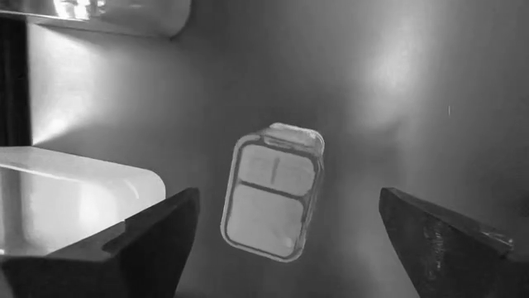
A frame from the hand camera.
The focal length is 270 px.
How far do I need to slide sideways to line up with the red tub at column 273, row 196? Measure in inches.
left by 0.3
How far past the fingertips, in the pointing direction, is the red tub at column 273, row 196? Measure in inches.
1.0
